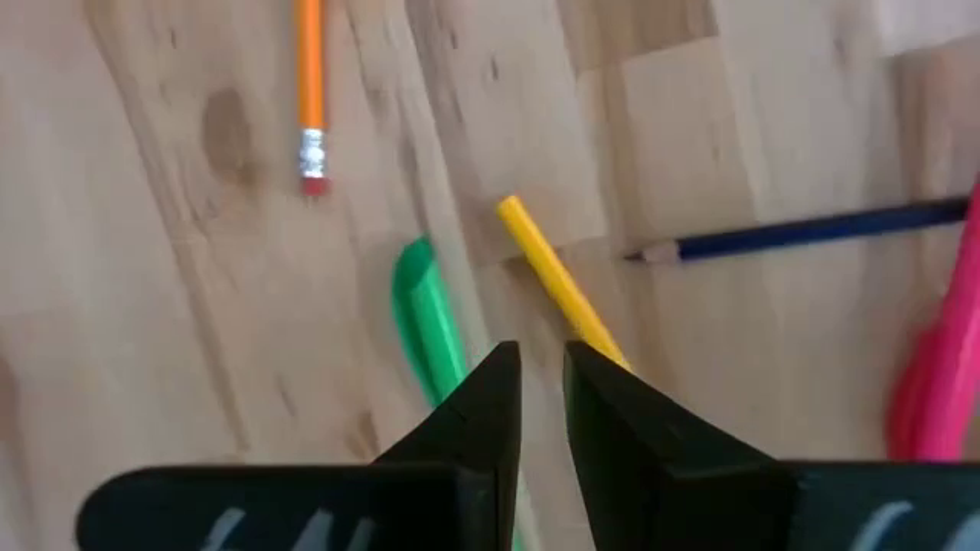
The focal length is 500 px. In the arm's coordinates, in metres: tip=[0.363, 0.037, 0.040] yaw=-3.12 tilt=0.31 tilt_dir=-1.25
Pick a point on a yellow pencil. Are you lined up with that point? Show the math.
Yellow pencil: pixel (545, 262)
Spot straight below the gripper: (547, 324)
Gap right in the image ≈ -0.002 m
Gap up in the image ≈ 0.020 m
Image right, in the arm's axes = (cos(yaw), sin(yaw)) = (cos(-3.12), sin(-3.12)) = (-1.000, -0.022)
Image up, in the arm's axes = (-sin(yaw), cos(yaw)) = (0.022, -1.000)
Move = gap right · image right + gap up · image up = -0.002 · (-1.000, -0.022) + 0.020 · (0.022, -1.000) = (0.002, -0.020) m
Goal = tip + move = (0.363, 0.037) + (0.002, -0.020) = (0.365, 0.017) m
Length of the move = √(0.002² + (-0.020)²) = 0.02010 m
Lined up (within 0.02 m)? 0.02010 ≥ 0.02, so no
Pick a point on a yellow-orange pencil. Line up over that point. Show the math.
Yellow-orange pencil: pixel (317, 167)
Spot straight below the gripper: (547, 324)
Gap right in the image ≈ -0.071 m
Gap up in the image ≈ 0.049 m
Image right, in the arm's axes = (cos(yaw), sin(yaw)) = (cos(-3.12), sin(-3.12)) = (-1.000, -0.022)
Image up, in the arm's axes = (-sin(yaw), cos(yaw)) = (0.022, -1.000)
Move = gap right · image right + gap up · image up = -0.071 · (-1.000, -0.022) + 0.049 · (0.022, -1.000) = (0.072, -0.047) m
Goal = tip + move = (0.363, 0.037) + (0.072, -0.047) = (0.435, -0.010) m
Length of the move = √(0.072² + (-0.047)²) = 0.086 m
Lined up before moving (within 0.02 m)? 0.086 ≥ 0.02, so no
